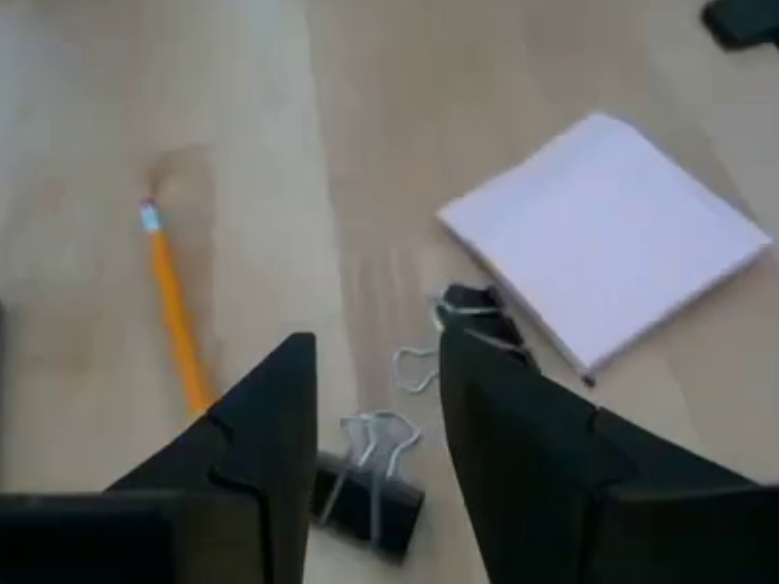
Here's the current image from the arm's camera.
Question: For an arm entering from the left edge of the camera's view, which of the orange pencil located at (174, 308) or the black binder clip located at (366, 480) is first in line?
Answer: the orange pencil

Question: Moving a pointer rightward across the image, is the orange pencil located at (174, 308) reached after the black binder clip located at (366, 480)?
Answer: no

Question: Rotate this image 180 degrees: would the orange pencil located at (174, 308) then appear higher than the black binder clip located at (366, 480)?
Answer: no

